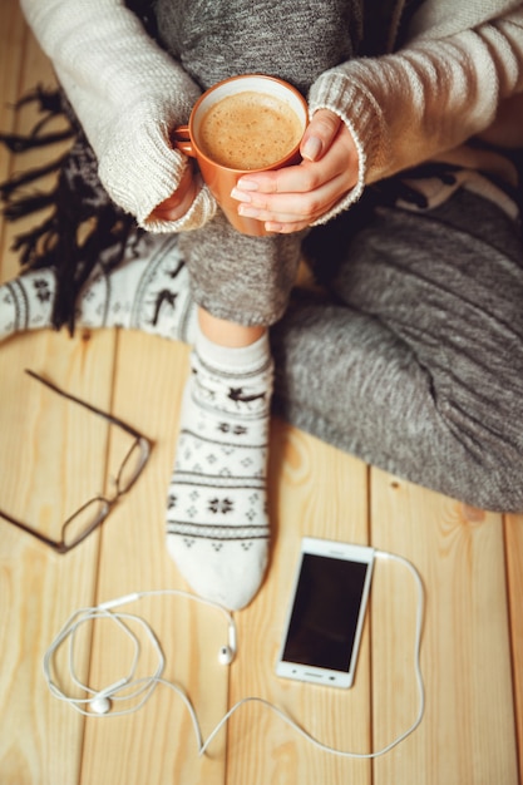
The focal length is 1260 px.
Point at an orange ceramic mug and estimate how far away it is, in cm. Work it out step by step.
Location: (243, 136)
Edges: (216, 200), (271, 77)
Apparent span = sqrt((271 - 216)**2 + (200 - 77)**2) = 135 px
True span ~ 9.5 cm
Distance = focal length * true span / apparent span = 1260 * 9.5 / 135 = 88.7 cm
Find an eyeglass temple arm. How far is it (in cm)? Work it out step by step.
Location: (88, 406)
Edges: (25, 370), (149, 442)
Apparent span = sqrt((149 - 25)**2 + (442 - 370)**2) = 143 px
True span ~ 13.9 cm
Distance = focal length * true span / apparent span = 1260 * 13.9 / 143 = 122.5 cm
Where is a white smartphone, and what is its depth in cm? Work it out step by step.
Location: (326, 612)
Edges: (314, 682), (340, 543)
Apparent span = sqrt((340 - 314)**2 + (682 - 543)**2) = 141 px
True span ~ 12.8 cm
Distance = focal length * true span / apparent span = 1260 * 12.8 / 141 = 114.4 cm
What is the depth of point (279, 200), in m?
0.89
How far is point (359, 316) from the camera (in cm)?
120.1
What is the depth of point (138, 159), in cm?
91.7
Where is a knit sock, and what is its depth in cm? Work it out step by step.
Location: (222, 473)
Edges: (217, 601), (227, 347)
Apparent span = sqrt((227 - 217)**2 + (601 - 347)**2) = 254 px
True span ~ 23.3 cm
Distance = focal length * true span / apparent span = 1260 * 23.3 / 254 = 115.6 cm
